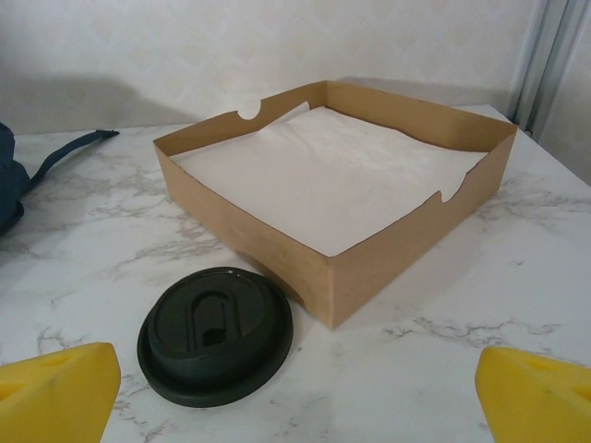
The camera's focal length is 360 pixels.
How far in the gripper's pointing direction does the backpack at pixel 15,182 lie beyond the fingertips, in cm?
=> Approximately 21.9 cm.
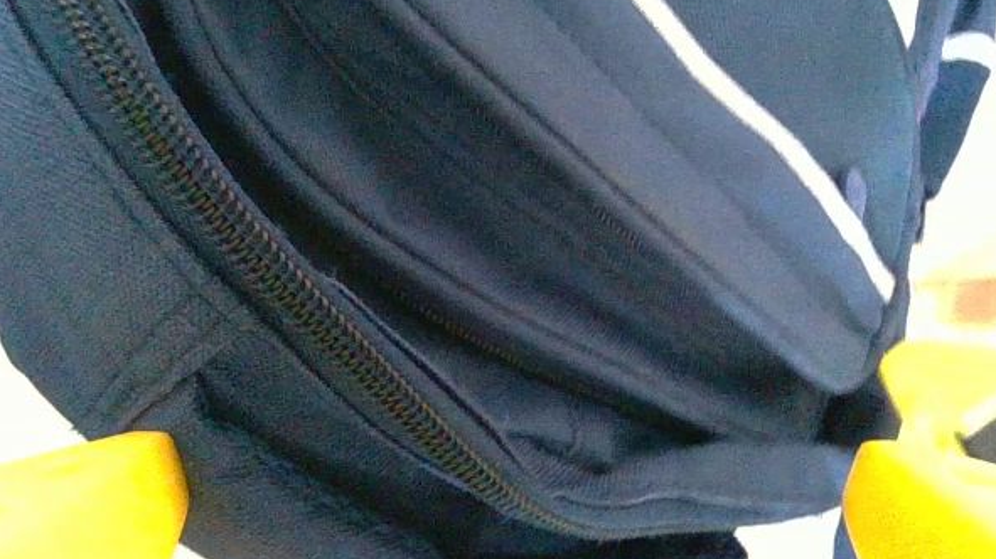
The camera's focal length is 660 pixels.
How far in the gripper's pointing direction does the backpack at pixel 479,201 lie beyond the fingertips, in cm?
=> Approximately 4.2 cm.
